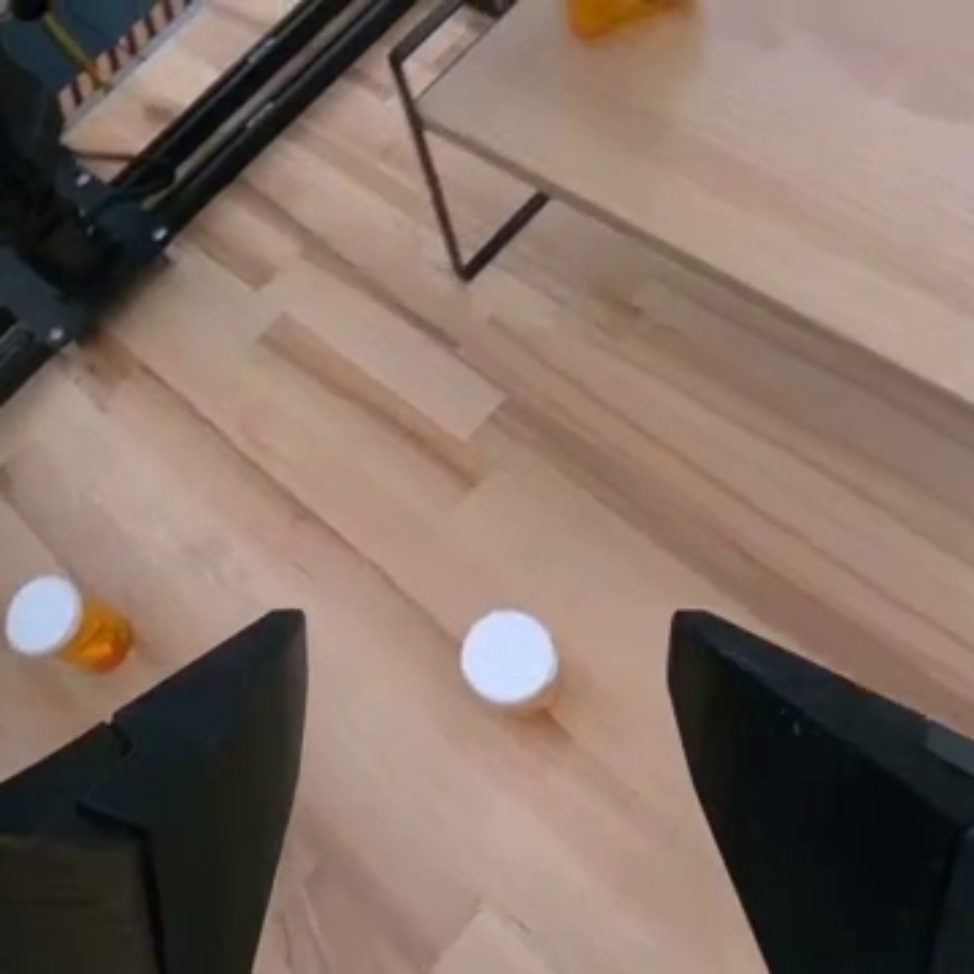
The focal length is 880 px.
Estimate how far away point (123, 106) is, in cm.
76.1
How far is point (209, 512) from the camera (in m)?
0.573
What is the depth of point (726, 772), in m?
0.091
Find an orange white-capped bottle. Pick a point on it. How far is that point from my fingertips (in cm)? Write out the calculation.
Where the fingertips would meet: at (498, 642), depth ≈ 10.9 cm
Orange white-capped bottle: at (63, 626), depth ≈ 48.2 cm
Ahead = object depth - fingertip depth = 48.2 - 10.9 = 37.3 cm
Right of the fingertips ≈ -20.2 cm
Down from the fingertips ≈ 5.5 cm
Straight-line distance = √(ahead² + right² + down²) = √(37.3² + (-20.2)² + 5.5²) = 42.8 cm
